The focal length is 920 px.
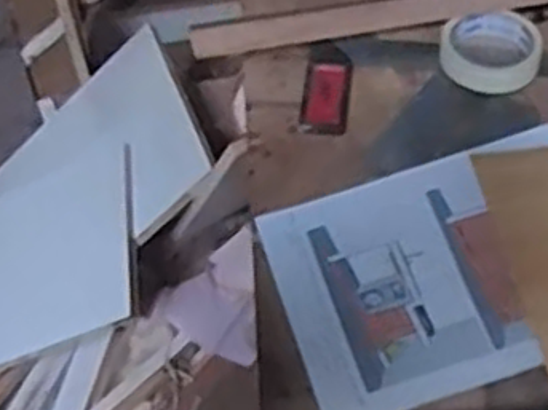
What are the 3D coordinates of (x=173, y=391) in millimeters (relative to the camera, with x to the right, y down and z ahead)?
(-163, 313, 1577)

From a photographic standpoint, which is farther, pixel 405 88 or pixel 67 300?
pixel 67 300

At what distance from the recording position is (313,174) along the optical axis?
82.9cm

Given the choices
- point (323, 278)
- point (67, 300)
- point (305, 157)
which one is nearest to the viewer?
point (323, 278)

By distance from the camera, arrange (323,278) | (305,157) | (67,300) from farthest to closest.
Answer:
(67,300) > (305,157) > (323,278)

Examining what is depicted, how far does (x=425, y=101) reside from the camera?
869 millimetres

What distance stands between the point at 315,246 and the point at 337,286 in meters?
0.043

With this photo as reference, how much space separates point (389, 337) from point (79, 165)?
944 millimetres

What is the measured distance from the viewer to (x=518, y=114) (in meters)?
0.844

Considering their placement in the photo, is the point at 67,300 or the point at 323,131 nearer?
the point at 323,131

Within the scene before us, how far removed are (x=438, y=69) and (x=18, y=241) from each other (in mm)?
906

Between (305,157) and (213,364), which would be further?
(213,364)

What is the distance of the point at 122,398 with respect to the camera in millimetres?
1576

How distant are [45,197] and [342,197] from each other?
88.9cm

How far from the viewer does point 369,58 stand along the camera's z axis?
91.3 cm

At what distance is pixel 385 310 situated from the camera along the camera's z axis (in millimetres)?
743

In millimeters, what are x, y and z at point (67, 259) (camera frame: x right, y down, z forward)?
(-308, 86, 1495)

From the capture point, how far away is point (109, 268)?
1.436m

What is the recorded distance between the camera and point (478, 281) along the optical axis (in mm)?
743

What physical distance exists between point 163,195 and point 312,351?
82.6cm

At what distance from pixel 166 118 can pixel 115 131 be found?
0.088 meters

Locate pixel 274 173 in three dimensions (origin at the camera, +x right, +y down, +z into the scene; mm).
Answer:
(2, -28, 835)

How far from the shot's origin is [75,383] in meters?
1.593
